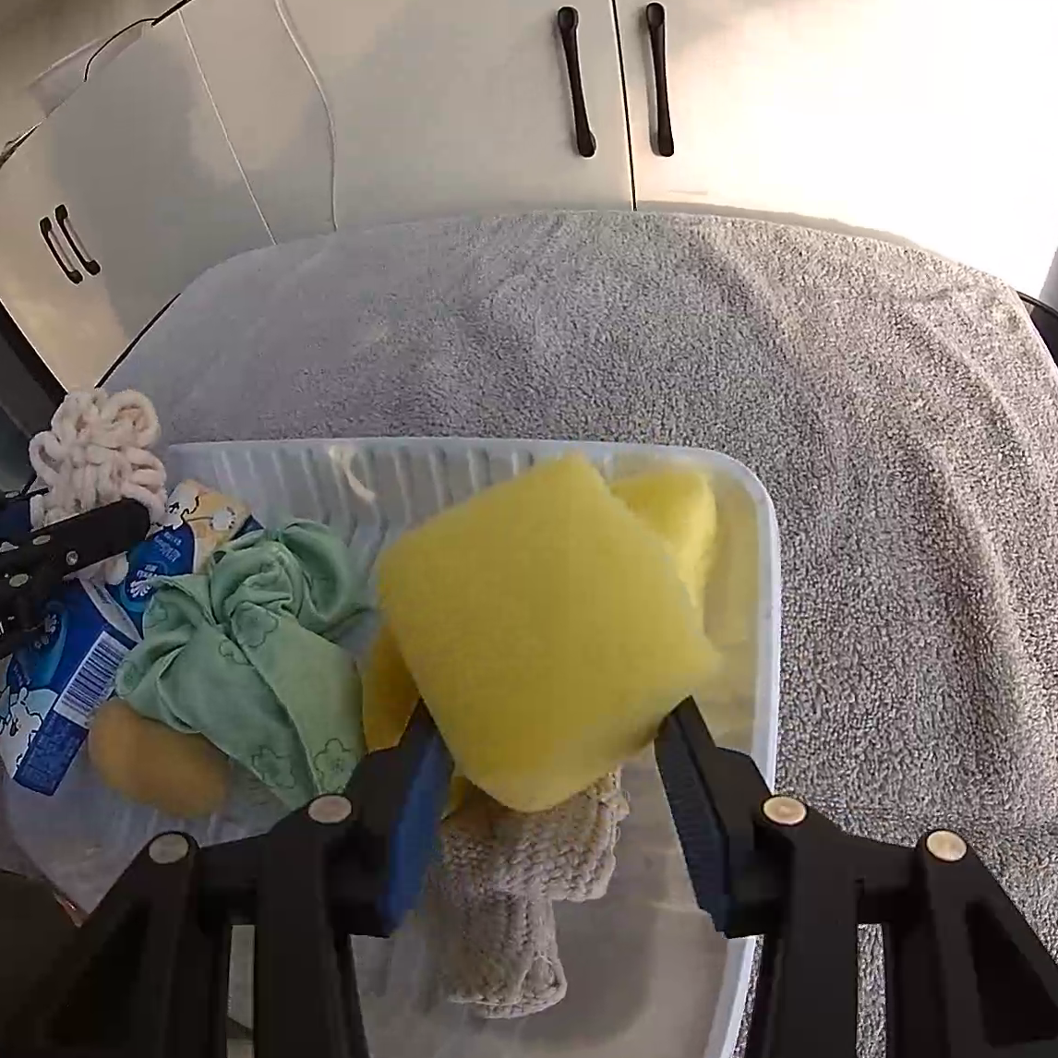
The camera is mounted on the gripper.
**Question:** If the camera stays put, does the grey towel @ (969, 659) need to go right or left to end up horizontally centred?
**Answer:** left

**Question:** To reach the grey towel @ (969, 659), does the green cloth @ (236, 659) need to go left or right, judging by the image?
**Answer:** right

**Question:** The green cloth @ (236, 659) stays put; if you carried the white tray @ (642, 1034) there, would you move it right or left across the image?
**Answer:** left

**Question:** Hey, can you tell me if the yellow sponge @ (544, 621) is wider than 10 centimetres?
**Answer:** No.

**Question:** Which horizontal direction in the frame leads the yellow sponge to the grey towel @ (969, 659)?
**Answer:** right

**Question:** quick one: in the image, would the yellow sponge go down or up to get to the white tray @ (642, 1034)?
**Answer:** down

